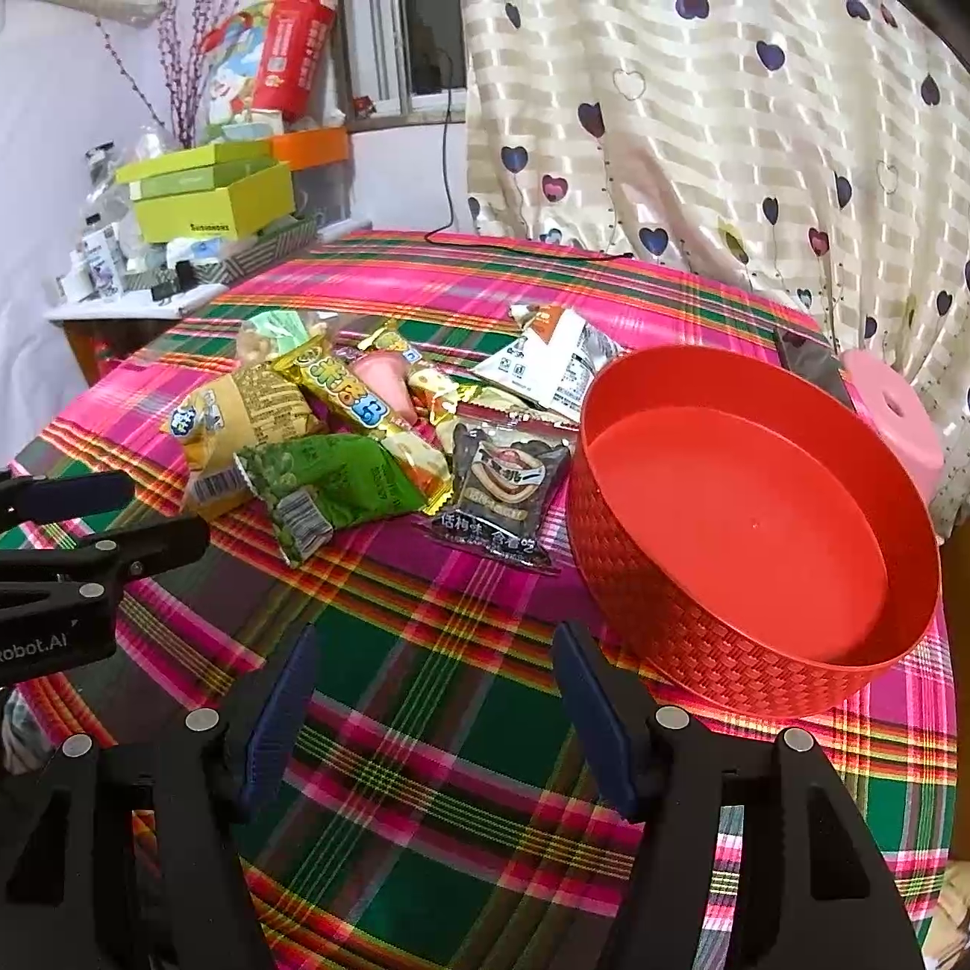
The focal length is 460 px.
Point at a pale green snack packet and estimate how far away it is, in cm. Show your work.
Position in the image: (321, 483)
Edges: (268, 508), (388, 453)
Size in pixels = sqrt((388 - 268)^2 + (508 - 453)^2) = 132 px
Actual size: about 6.5 cm
Depth = focal length * actual size / size in pixels = 460 * 6.5 / 132 = 22.7 cm
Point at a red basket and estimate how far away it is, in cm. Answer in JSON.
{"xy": [723, 661], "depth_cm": 12.9}
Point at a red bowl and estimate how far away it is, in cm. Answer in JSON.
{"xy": [756, 543], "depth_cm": 20.0}
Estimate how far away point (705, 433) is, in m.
0.258
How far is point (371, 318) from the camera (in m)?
0.408
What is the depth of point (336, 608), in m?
0.199
